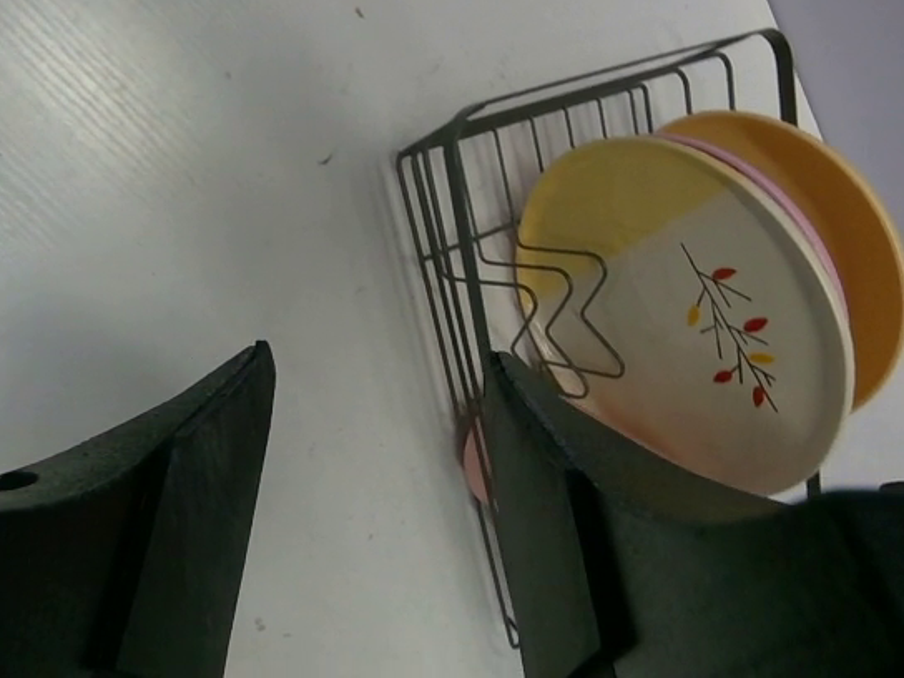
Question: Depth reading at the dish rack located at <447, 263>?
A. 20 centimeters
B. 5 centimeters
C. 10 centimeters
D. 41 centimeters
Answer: D

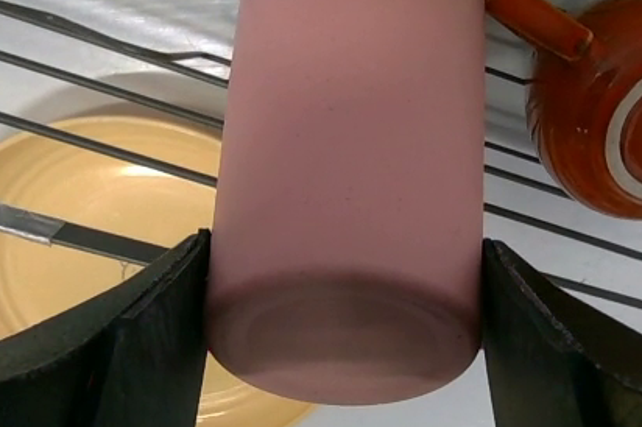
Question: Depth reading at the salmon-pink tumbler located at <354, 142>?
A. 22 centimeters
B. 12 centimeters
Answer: B

